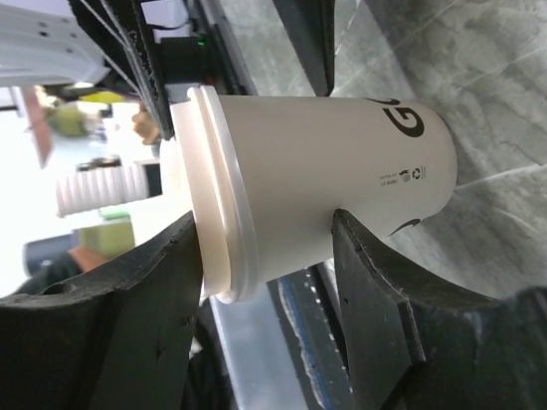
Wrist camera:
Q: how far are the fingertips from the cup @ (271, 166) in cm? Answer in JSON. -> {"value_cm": 2.7}
